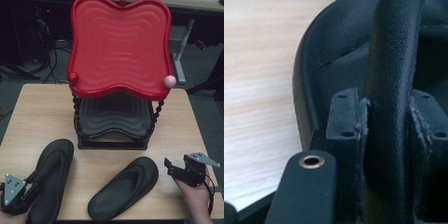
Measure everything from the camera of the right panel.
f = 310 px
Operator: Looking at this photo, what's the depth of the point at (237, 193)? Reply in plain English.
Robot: The camera sees the point at (237, 193) at a depth of 0.177 meters.
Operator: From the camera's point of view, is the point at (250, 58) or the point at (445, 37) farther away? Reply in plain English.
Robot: Comparing the point at (445, 37) with the point at (250, 58), the object at greater depth is the point at (250, 58).
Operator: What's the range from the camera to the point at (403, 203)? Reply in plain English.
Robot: The depth of the point at (403, 203) is 0.083 meters.
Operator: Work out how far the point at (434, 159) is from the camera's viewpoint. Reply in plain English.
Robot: Along the camera's viewing axis, the point at (434, 159) is 0.075 meters out.
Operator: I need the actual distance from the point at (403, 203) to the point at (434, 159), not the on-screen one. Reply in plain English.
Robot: A string stretched from the point at (403, 203) to the point at (434, 159) would measure 0.016 meters.
